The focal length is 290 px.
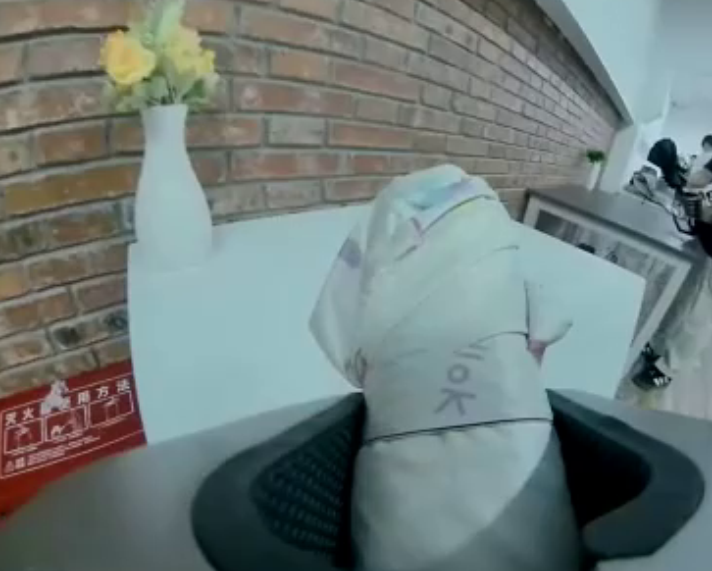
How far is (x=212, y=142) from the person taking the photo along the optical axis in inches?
17.54

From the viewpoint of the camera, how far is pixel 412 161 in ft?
2.264

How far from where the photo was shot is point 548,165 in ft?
3.759

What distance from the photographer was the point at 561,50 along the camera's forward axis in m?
0.773

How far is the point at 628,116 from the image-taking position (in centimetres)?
144.6

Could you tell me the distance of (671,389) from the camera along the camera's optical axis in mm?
900

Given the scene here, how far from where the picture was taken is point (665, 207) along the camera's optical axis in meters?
1.507

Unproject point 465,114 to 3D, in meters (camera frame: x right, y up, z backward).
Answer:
(0.285, 0.480, -0.704)

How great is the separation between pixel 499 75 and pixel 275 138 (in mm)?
700

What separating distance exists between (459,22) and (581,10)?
0.522m

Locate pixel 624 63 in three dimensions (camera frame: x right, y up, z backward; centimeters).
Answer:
(139.3, 123.3, -90.8)

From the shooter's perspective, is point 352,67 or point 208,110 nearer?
point 208,110

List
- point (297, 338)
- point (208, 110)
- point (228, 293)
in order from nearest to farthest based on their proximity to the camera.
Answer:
1. point (297, 338)
2. point (228, 293)
3. point (208, 110)

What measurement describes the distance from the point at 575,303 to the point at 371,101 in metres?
0.546

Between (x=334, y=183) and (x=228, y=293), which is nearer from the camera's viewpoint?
(x=228, y=293)

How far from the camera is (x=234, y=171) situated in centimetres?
48.9

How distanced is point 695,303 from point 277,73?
5.521ft

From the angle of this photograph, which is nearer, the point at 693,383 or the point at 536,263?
the point at 536,263

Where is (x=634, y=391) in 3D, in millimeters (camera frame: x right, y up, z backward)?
(1246, -555, -965)

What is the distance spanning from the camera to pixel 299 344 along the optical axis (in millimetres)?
306

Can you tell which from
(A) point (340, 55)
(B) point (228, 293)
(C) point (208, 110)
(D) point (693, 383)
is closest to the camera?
(B) point (228, 293)

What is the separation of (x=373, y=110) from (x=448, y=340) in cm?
61.8

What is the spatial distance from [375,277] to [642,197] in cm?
299.0
